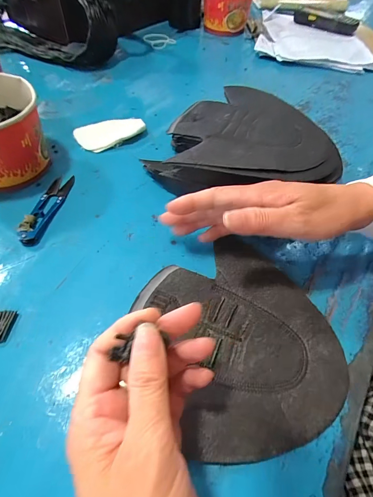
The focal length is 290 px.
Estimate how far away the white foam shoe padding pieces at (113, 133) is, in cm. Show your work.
Opposite edges: (76, 142), (145, 124)
Physical span ≈ 10.2 cm
Span in the image = √((145 − 76)² + (142 − 124)²) = 71 px
Distance from the camera = focal length × physical span ÷ span in the image = 290 × 10.2 ÷ 71 = 41.7 cm
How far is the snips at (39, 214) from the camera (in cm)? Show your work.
Opposite edges: (73, 175), (27, 246)
Physical span ≈ 9.3 cm
Span in the image = √((73 − 27)² + (246 − 175)²) = 85 px
Distance from the camera = focal length × physical span ÷ span in the image = 290 × 9.3 ÷ 85 = 31.7 cm
